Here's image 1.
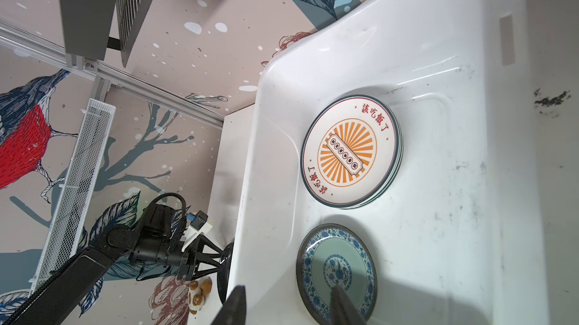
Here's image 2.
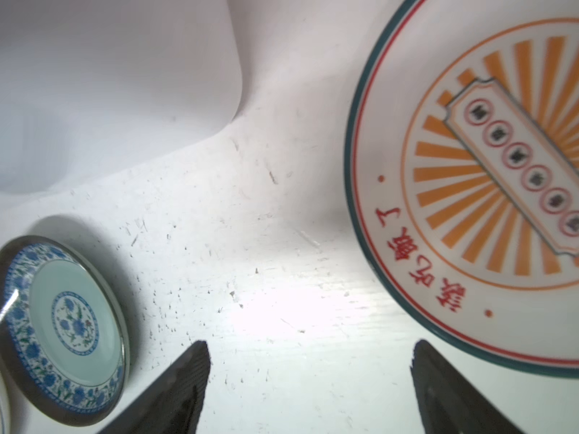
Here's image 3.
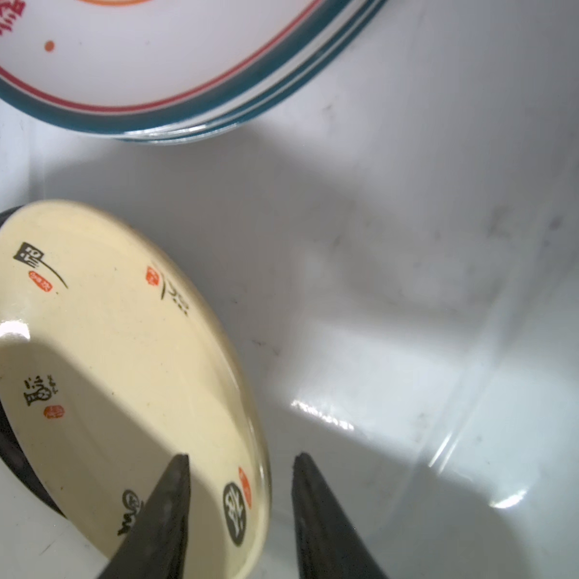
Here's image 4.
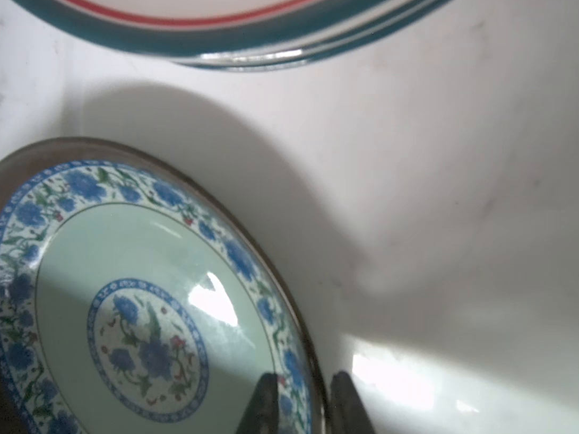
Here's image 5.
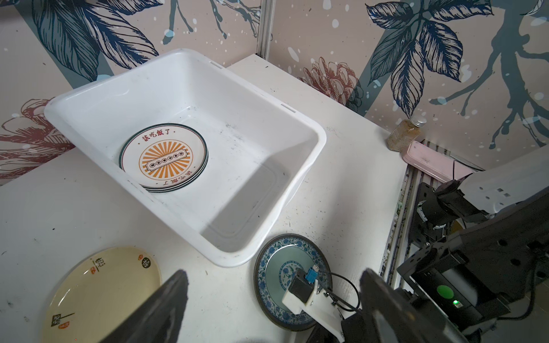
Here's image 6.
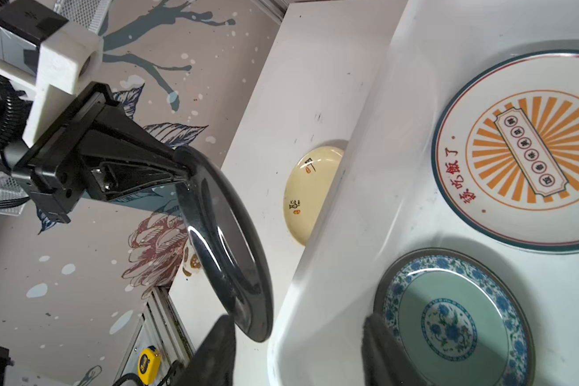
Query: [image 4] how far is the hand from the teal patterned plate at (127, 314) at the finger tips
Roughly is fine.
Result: 7 cm
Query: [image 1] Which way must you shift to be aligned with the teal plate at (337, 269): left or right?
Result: right
